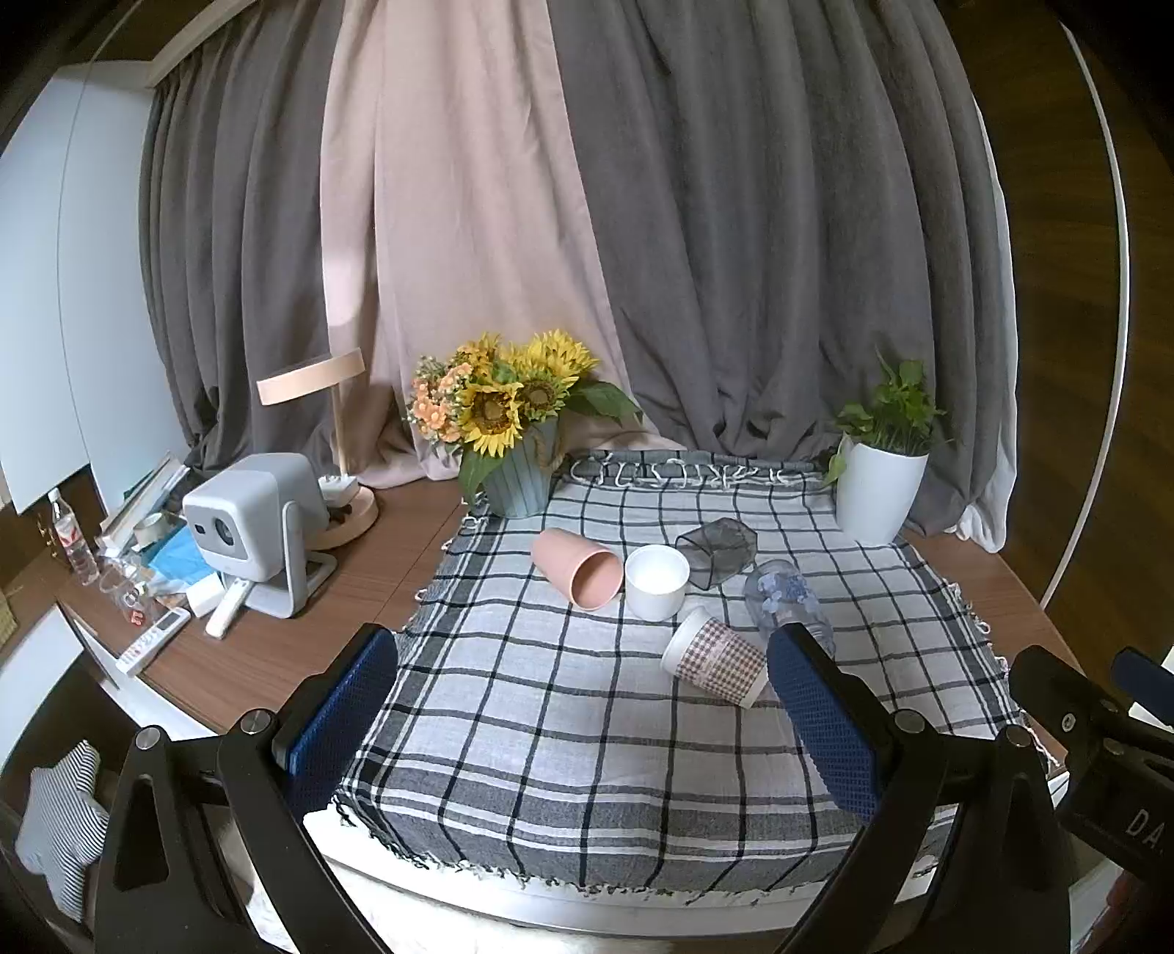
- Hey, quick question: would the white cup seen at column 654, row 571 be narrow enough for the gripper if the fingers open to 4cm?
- No
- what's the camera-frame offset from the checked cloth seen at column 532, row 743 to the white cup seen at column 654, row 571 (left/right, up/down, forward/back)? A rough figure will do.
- Right: 12cm, up: 14cm, forward: 11cm
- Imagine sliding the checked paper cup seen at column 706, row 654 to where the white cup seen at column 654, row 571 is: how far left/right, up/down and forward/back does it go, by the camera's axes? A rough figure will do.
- Left: 3cm, up: 6cm, forward: 10cm
